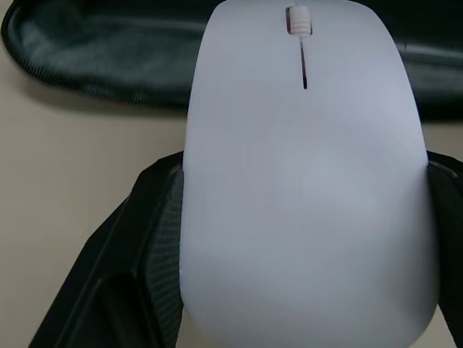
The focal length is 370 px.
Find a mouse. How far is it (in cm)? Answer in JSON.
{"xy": [308, 249], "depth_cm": 7.1}
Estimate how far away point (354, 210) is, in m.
0.074
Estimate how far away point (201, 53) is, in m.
0.098
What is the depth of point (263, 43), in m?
0.096
